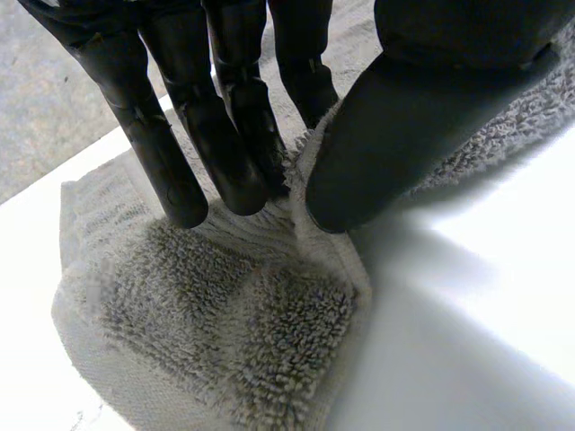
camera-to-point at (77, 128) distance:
23 in
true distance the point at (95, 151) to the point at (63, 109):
3 in
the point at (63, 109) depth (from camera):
22 in
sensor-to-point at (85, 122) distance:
23 in
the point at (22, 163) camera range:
22 in
